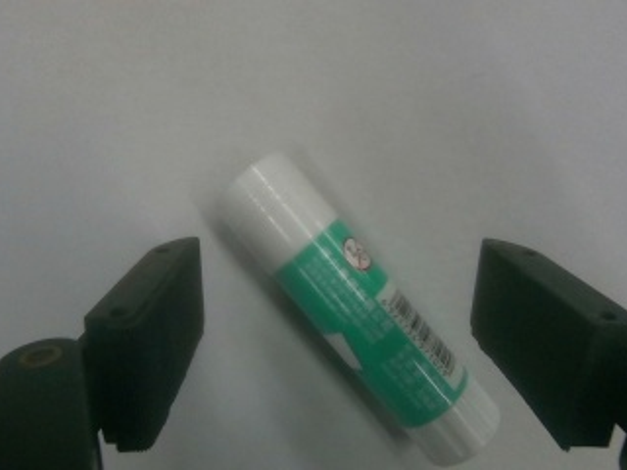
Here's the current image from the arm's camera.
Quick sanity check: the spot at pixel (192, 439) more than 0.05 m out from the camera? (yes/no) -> yes
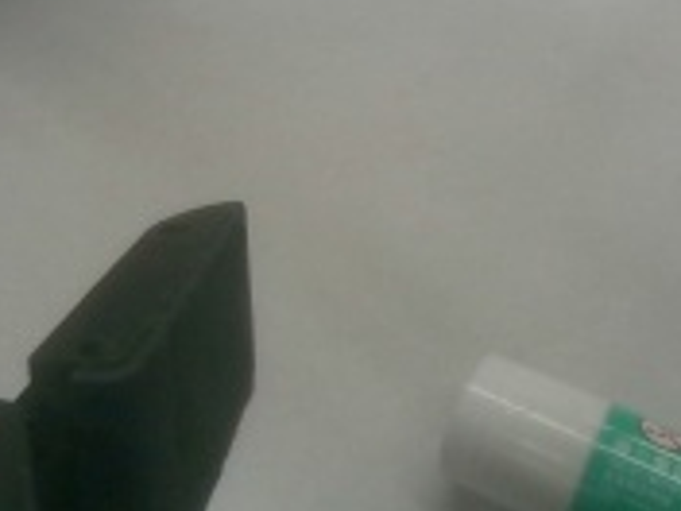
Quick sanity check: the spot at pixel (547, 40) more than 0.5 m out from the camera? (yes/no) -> no
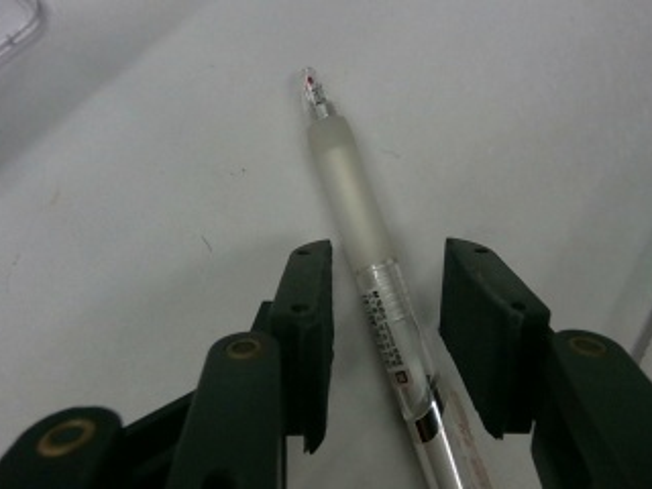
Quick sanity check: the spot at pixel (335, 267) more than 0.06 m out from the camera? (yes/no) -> yes
